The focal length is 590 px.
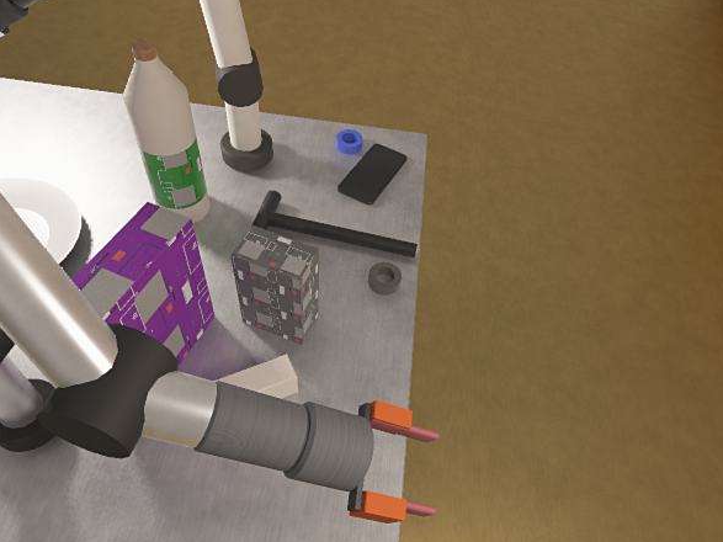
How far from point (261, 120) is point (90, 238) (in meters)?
0.409

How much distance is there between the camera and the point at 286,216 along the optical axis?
1.012 metres

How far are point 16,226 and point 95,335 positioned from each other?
0.087m

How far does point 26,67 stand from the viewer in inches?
89.32

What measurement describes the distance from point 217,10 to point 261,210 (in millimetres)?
315

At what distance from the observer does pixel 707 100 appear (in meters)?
2.442

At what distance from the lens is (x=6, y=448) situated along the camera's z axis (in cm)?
76.2

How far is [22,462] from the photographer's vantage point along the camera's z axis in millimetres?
762

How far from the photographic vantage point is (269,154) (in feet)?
3.626

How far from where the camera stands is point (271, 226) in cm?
101.7

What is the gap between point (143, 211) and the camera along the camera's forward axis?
2.421 ft

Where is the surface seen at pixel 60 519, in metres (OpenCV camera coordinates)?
(-0.361, 0.298, 0.724)

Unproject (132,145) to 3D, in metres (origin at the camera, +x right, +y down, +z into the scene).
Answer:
(-0.431, -0.236, 1.130)

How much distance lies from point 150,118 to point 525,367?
1.169 metres

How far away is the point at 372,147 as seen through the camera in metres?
1.160

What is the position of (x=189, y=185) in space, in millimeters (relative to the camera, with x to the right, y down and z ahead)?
(-276, -138, 957)
